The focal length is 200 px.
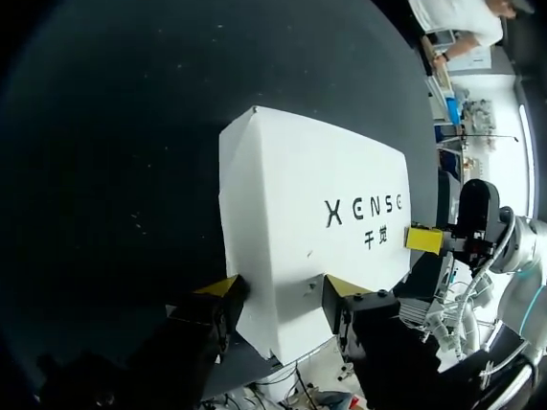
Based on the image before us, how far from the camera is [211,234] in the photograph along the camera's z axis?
0.12m

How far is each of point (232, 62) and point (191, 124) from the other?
0.06 metres

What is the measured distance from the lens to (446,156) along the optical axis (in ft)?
8.97

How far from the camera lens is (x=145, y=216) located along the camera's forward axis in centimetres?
9.5

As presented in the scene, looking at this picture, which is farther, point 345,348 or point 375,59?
point 375,59

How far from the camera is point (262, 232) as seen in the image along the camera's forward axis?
9.5 centimetres

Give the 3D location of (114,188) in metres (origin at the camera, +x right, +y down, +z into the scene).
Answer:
(-0.086, -0.009, 0.084)

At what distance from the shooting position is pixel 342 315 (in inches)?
3.03

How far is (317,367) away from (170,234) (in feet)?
6.95

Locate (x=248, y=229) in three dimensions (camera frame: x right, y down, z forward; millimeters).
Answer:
(-13, 13, 103)

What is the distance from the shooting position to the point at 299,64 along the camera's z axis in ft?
0.49

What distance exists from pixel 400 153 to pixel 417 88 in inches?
16.08

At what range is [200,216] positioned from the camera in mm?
114

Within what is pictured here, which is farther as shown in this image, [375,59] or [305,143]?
[375,59]

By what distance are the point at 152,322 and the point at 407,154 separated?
0.41m

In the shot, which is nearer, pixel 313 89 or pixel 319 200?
pixel 319 200

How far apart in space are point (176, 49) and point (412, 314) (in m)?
2.12

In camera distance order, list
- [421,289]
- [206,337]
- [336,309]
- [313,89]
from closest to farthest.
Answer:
[206,337] < [336,309] < [313,89] < [421,289]

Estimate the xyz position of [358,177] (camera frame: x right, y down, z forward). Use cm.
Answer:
(6.0, -2.0, 13.4)

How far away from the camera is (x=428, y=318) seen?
45.40 inches

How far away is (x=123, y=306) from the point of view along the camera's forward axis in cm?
8.5

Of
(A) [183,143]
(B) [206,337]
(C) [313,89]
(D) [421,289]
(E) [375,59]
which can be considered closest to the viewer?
(B) [206,337]

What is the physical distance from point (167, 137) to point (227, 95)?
1.91 inches
